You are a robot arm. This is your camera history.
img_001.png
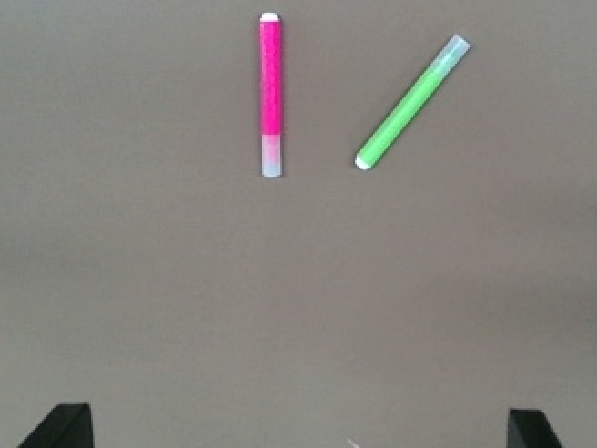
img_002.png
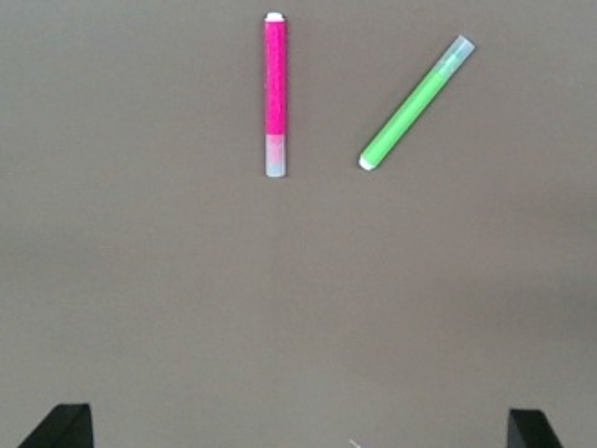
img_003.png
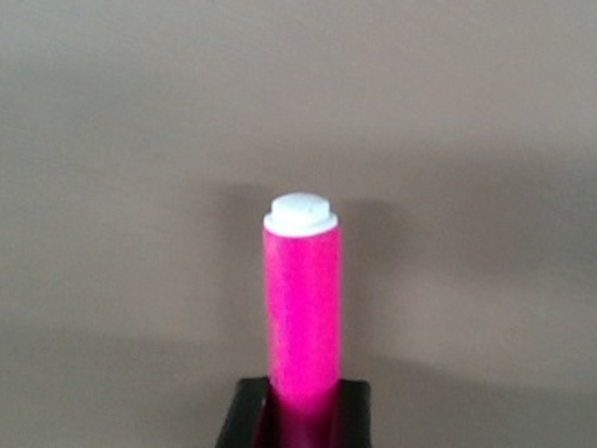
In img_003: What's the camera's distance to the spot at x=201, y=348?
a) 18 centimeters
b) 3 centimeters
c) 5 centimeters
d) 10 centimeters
a
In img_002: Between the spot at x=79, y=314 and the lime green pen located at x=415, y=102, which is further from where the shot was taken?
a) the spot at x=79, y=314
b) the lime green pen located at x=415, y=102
a
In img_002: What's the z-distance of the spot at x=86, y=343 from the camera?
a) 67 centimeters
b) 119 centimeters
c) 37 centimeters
a
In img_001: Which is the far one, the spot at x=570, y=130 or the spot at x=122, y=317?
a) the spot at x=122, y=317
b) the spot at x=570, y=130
a
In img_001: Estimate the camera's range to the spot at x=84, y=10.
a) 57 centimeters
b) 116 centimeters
a
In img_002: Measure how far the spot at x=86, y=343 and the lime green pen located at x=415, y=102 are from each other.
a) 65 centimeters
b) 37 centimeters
b
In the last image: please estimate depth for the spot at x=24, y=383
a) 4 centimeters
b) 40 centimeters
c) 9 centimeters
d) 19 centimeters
d
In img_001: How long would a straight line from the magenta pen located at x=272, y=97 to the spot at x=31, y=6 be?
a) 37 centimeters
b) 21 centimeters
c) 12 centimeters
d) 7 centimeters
b
